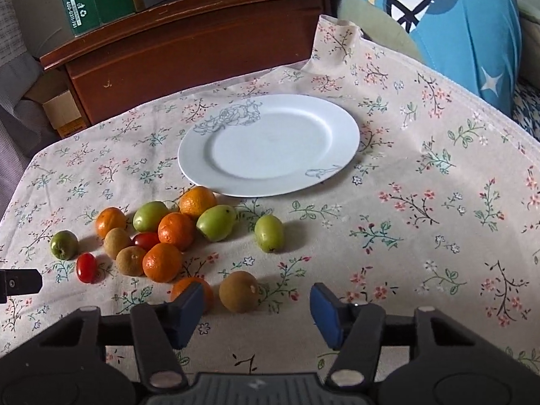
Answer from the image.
- Suppose the picture is rotated 270 degrees clockwise. Is the flowery cloth located at x=452, y=211 then in the top or bottom half?
- top
- Would turning the camera to the right make the orange located at x=162, y=263 drift toward the edge of the frame?
- yes
